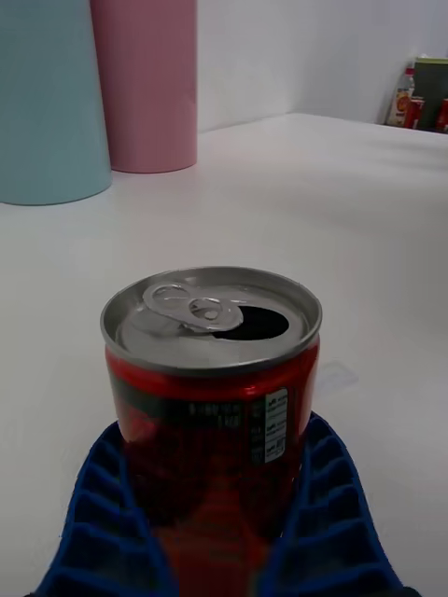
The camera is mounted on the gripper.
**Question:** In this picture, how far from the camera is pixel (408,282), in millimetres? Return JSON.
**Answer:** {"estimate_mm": 300}

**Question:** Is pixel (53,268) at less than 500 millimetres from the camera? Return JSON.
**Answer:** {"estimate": true}

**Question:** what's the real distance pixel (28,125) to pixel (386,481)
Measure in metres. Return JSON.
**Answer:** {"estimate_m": 0.433}

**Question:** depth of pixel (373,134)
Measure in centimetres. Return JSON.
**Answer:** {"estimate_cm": 79.2}

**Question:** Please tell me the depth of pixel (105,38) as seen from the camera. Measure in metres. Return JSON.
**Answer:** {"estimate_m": 0.434}

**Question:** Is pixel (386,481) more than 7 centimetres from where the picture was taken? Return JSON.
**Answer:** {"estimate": true}

